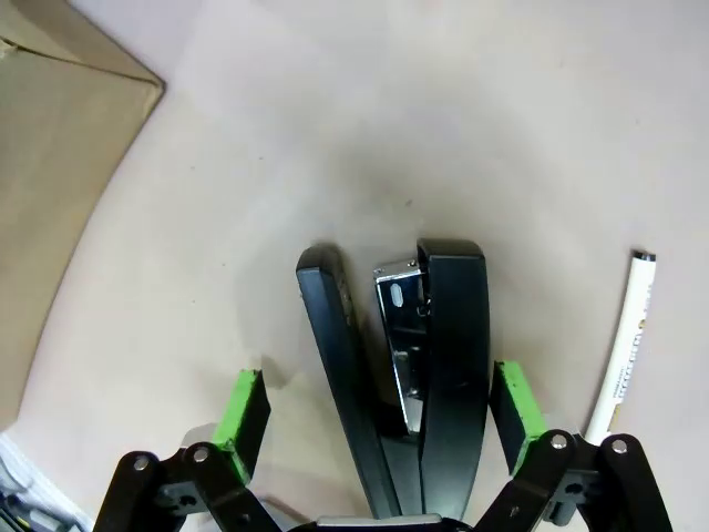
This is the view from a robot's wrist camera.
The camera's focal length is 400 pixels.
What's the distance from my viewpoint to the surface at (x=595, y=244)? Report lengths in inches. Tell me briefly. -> Close to 5.1 inches.
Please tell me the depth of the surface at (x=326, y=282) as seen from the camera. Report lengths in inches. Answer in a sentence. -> It's roughly 4.5 inches from the lens.
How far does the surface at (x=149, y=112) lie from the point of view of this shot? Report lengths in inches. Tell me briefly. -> Maybe 5.1 inches.
